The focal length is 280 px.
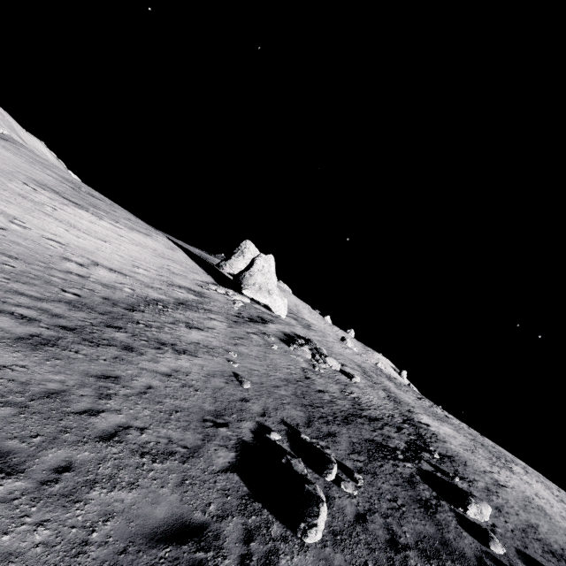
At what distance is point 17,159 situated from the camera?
27.9m

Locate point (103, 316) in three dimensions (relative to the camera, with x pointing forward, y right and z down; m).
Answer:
(13.31, -8.42, 1.56)

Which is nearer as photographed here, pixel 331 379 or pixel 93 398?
pixel 93 398

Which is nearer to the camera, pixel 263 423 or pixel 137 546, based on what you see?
pixel 137 546

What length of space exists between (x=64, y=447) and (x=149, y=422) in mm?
2300

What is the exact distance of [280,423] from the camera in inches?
461

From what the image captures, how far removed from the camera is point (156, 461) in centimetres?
722

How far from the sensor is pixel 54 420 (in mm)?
6934

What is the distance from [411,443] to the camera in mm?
15664

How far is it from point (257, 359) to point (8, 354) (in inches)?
451

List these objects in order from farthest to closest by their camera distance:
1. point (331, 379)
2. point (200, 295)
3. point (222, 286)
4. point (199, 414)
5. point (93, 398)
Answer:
point (222, 286), point (200, 295), point (331, 379), point (199, 414), point (93, 398)

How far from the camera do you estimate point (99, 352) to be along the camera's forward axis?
10641 millimetres

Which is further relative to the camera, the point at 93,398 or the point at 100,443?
the point at 93,398

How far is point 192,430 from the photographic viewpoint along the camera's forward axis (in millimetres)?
8945

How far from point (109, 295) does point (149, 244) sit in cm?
1637

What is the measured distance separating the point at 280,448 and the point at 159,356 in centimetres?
641

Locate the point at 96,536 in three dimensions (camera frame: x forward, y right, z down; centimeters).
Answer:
(500, -329, 448)

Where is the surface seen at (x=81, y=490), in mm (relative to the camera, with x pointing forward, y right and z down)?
(5629, -4002, 4125)

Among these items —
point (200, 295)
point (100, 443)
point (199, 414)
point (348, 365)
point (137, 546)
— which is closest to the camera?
point (137, 546)

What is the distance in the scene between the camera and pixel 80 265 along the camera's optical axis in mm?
17344

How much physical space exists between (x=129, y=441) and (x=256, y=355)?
10694mm

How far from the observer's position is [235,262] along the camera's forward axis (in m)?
42.9

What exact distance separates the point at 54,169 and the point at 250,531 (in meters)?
45.5
